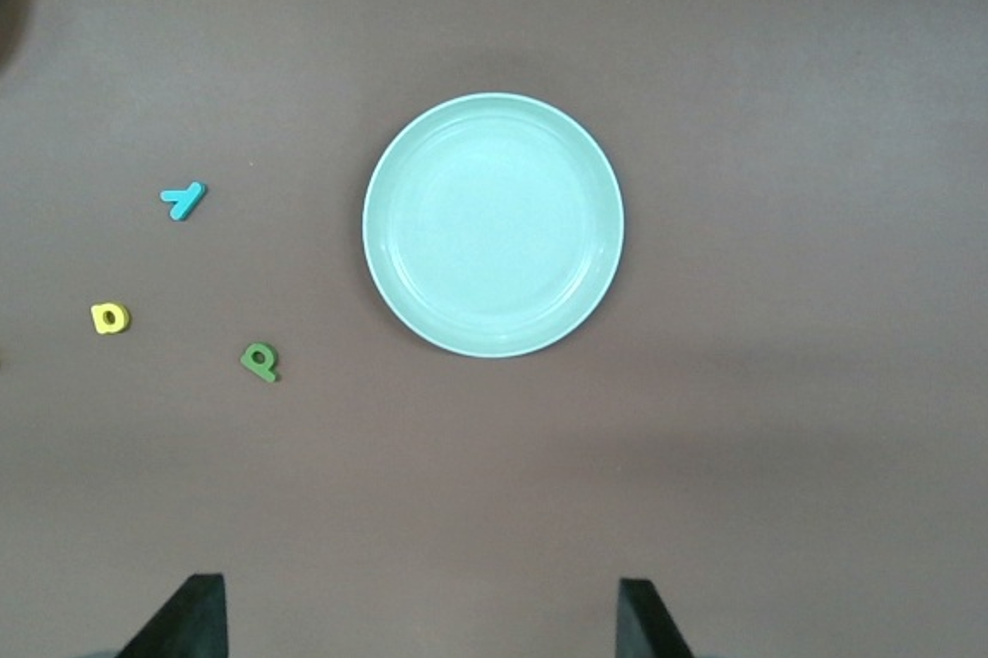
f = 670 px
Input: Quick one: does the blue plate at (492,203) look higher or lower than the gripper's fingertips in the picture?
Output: Higher
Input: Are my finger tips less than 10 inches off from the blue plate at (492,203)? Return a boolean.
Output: False
